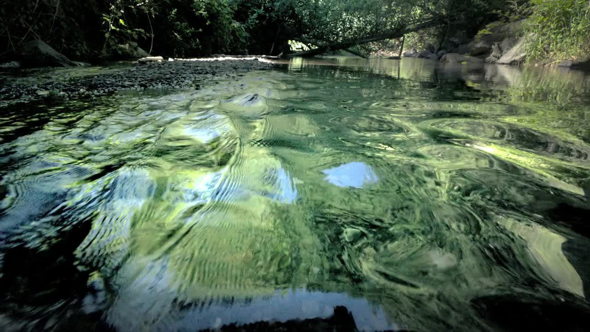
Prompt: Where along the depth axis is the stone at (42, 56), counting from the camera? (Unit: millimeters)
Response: 4956 mm.

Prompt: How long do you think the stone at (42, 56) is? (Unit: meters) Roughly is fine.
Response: 0.90 m.

